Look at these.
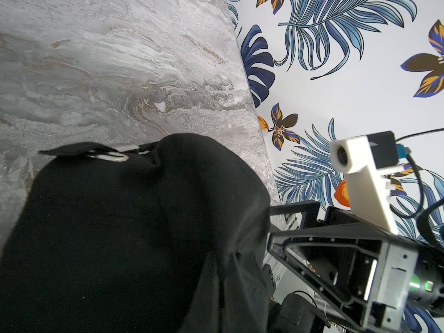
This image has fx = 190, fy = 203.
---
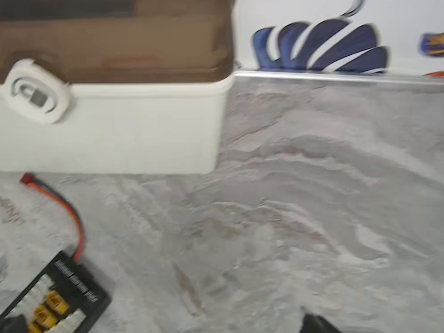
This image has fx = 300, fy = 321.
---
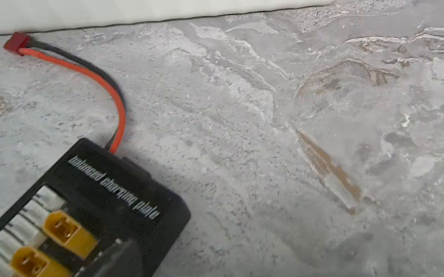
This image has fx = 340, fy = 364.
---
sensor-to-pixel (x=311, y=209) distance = 17 cm.
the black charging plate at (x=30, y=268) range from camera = 16 cm.
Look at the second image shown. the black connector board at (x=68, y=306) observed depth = 24 cm.
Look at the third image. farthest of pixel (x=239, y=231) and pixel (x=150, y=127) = Pixel (x=150, y=127).
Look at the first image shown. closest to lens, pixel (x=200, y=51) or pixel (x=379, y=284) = Pixel (x=379, y=284).
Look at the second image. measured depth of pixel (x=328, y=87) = 46 cm.
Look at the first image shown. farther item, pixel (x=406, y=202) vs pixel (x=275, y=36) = Pixel (x=275, y=36).
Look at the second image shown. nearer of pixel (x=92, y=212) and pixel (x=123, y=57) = Pixel (x=123, y=57).
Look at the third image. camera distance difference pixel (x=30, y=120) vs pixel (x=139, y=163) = 3 cm.
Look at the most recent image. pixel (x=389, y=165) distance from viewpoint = 17 cm.
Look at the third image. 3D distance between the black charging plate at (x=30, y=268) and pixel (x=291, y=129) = 12 cm.
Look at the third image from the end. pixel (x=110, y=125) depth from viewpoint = 27 cm.
